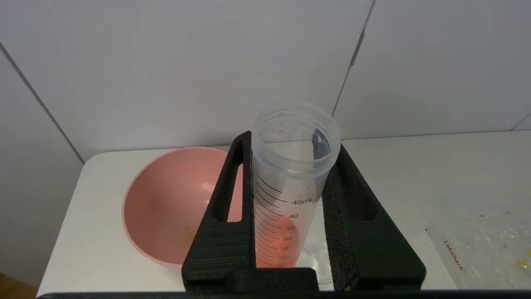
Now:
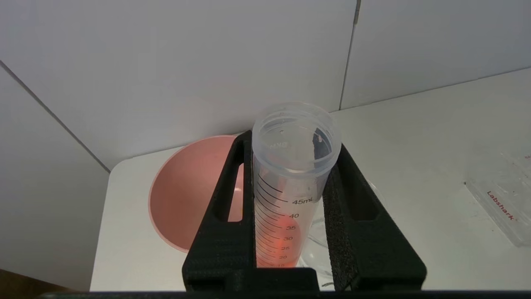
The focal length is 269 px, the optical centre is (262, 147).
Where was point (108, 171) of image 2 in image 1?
[82, 162]
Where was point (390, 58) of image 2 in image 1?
[377, 102]
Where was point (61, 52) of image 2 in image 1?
[62, 38]
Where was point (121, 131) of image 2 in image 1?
[105, 124]
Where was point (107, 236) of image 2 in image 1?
[70, 230]
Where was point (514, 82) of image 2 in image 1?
[479, 142]
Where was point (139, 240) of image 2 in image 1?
[104, 239]
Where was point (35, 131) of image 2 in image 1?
[13, 109]
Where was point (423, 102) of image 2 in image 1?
[400, 147]
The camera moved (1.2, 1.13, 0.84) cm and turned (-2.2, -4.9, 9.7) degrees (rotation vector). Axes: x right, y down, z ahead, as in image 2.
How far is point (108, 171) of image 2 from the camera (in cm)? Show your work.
Match in image 1: (82, 162)
Lens distortion: small
With the camera's turn undone = (82, 162) rotated by (2.2, 4.9, -9.7) degrees = (118, 178)
Parallax in x = 118 − 108 = 10 px
Pixels from centre = 118 − 262 = -144 px
Depth = (focal length × move right − pixels from centre × move ahead) ÷ parallax = (269 × 1.2 − (-144) × 0.84) ÷ 10 = (322.8 − (-120.96)) ÷ 10 = 443.76 ÷ 10 = 44.4 cm
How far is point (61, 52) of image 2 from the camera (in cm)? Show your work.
Match in image 1: (62, 38)
Lens distortion: small
With the camera's turn undone = (62, 38) rotated by (2.2, 4.9, -9.7) degrees = (78, 65)
Parallax in x = 78 − 61 = 17 px
Pixels from centre = 78 − 262 = -184 px
Depth = (focal length × move right − pixels from centre × move ahead) ÷ parallax = (269 × 1.2 − (-184) × 0.84) ÷ 17 = (322.8 − (-154.56)) ÷ 17 = 477.36 ÷ 17 = 28.1 cm
